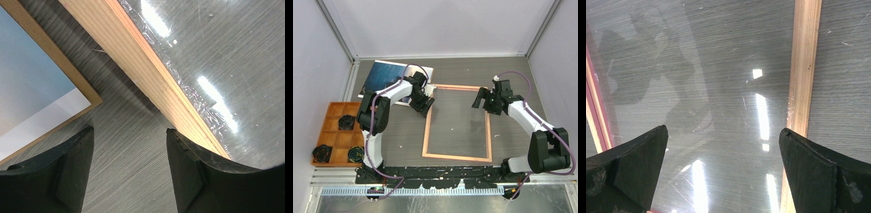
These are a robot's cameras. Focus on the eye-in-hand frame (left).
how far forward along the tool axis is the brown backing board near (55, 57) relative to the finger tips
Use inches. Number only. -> 0.3
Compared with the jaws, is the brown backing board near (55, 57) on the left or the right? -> left
